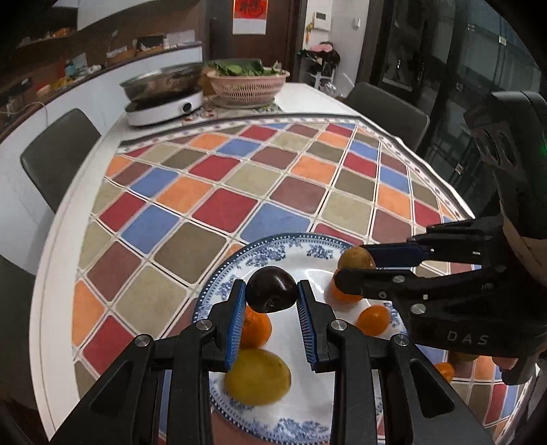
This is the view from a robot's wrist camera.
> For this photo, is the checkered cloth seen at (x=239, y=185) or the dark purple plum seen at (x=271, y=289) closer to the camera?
dark purple plum
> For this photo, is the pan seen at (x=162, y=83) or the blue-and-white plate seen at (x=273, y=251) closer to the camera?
blue-and-white plate
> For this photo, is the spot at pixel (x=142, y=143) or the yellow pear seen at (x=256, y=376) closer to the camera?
yellow pear seen at (x=256, y=376)
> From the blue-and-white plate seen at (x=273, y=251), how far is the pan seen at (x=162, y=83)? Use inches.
20
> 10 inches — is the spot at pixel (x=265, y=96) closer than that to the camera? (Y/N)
N
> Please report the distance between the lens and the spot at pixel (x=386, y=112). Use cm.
57
